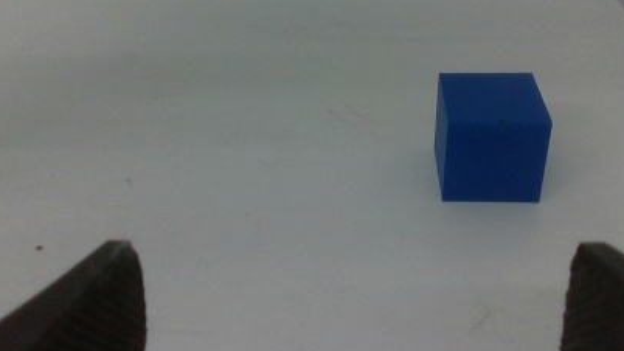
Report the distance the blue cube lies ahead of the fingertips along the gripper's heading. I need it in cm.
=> In the pointing direction, the distance still to close between the jaws and the blue cube is 22.3 cm.
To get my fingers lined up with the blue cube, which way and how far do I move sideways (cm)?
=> Measured sideways from the fingers, the position of the blue cube is 7.9 cm right.
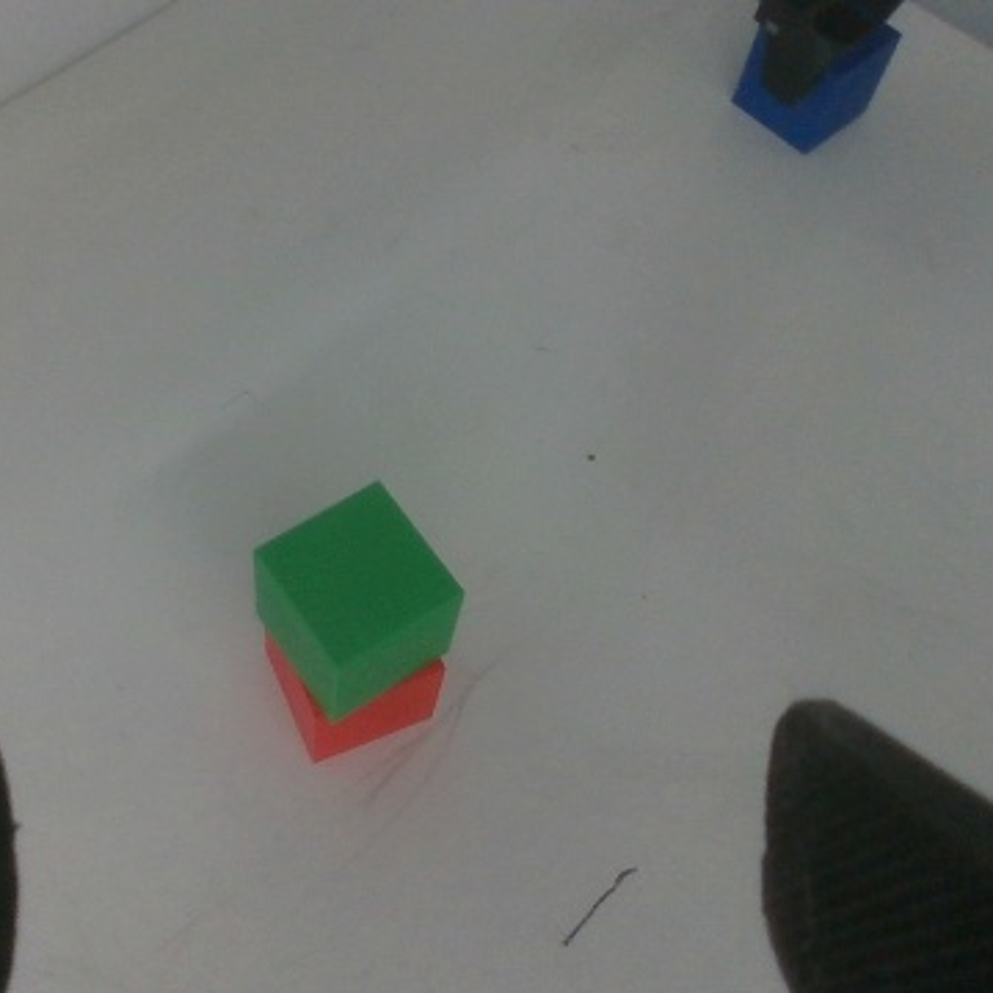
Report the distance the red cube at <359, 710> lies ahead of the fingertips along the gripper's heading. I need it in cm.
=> In the pointing direction, the distance still to close between the jaws and the red cube at <359, 710> is 29.0 cm.
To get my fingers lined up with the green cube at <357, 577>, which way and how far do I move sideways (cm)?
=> Measured sideways from the fingers, the position of the green cube at <357, 577> is 0.4 cm left.
